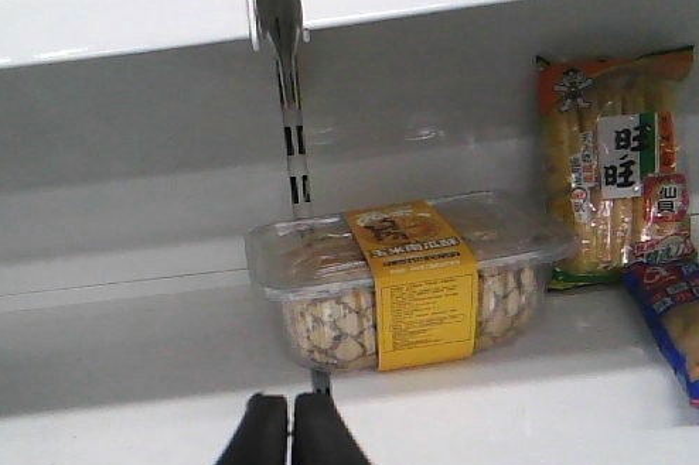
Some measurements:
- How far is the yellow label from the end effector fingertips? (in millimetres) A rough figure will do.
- 386 millimetres
